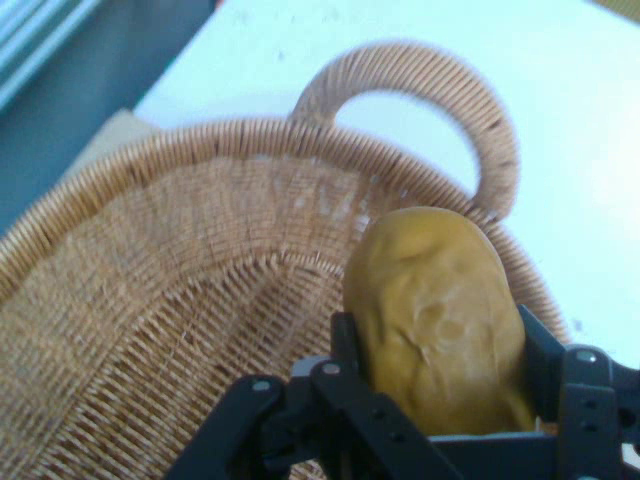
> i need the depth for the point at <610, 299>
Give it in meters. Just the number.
0.340
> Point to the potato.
<440, 321>
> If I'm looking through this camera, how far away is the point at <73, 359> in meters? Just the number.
0.301
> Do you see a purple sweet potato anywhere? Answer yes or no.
no
